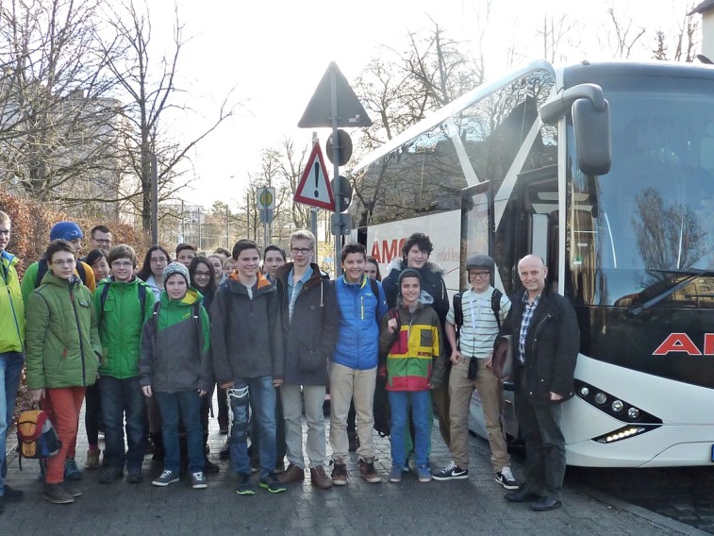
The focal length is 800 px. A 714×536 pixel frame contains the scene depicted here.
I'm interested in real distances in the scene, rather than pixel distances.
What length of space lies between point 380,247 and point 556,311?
257 inches

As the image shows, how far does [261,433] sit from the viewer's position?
606 cm

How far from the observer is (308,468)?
6540 mm

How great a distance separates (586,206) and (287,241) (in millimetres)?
44112

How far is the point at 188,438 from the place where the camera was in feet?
20.3

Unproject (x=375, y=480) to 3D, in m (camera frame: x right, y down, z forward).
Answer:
(0.15, 1.62, 6.13)

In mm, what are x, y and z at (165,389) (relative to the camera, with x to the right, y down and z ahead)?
(-1412, 897, 6036)

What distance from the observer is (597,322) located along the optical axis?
525 cm

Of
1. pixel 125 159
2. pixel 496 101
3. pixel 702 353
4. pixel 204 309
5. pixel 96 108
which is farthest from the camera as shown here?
pixel 125 159

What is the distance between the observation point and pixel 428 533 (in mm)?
4974

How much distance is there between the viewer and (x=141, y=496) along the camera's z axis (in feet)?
19.0

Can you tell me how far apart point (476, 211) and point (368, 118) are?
1832 mm

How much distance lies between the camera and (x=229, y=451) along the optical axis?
22.5 feet

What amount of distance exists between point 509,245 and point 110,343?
10.7 ft

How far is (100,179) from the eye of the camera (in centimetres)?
1732

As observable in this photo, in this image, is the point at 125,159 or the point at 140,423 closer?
the point at 140,423

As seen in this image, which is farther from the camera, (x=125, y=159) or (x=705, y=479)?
(x=125, y=159)

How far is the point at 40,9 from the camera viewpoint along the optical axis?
27.5 feet

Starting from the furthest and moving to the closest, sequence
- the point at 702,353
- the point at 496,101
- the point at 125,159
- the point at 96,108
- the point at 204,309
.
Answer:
the point at 125,159, the point at 96,108, the point at 496,101, the point at 204,309, the point at 702,353

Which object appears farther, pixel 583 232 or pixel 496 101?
pixel 496 101

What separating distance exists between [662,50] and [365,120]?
2188 cm

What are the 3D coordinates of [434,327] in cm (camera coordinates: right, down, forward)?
(60, 46, 621)

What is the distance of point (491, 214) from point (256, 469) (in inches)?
118
